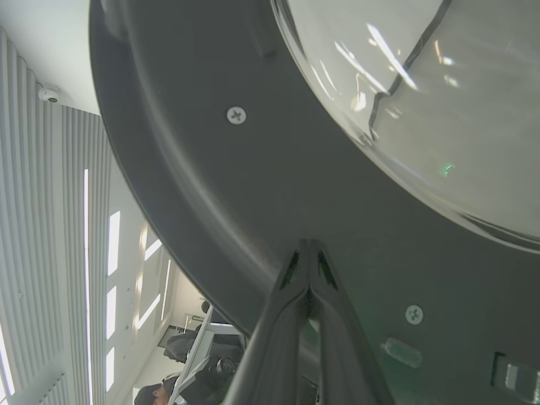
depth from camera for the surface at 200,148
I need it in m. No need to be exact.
Around 0.11 meters.
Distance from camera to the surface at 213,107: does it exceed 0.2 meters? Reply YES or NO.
NO.
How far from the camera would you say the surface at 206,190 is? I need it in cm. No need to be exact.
That's 10 centimeters.
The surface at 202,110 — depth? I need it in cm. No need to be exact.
I'd say 11 centimeters.
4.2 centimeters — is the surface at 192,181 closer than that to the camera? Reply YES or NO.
NO.
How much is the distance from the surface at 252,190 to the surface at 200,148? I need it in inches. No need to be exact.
Roughly 1 inch.
